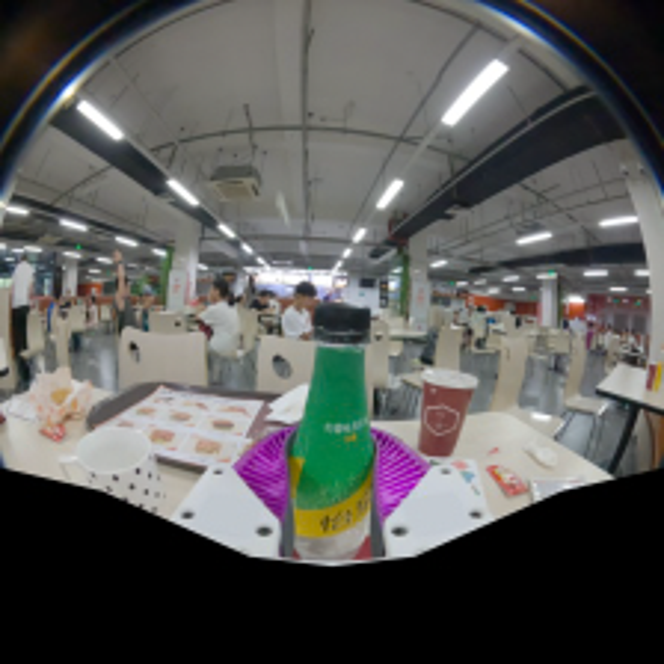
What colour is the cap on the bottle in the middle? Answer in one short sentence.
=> The bottle's cap is black.
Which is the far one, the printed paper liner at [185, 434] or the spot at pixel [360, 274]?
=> spot at pixel [360, 274]
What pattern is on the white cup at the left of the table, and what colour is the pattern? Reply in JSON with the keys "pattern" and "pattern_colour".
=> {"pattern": "spots", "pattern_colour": "black"}
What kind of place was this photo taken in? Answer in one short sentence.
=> It was taken in a large indoor canteen or food hall with many tables and chairs.
